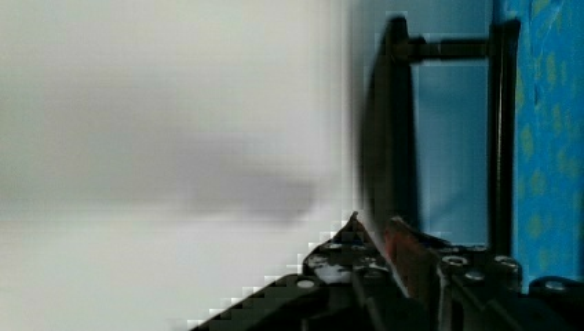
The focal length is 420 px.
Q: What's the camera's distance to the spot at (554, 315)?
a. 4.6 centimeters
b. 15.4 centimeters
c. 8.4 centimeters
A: c
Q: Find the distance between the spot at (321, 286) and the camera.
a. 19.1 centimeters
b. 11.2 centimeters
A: b
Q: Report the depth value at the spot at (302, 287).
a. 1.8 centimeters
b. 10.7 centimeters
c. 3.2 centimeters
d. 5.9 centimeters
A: b
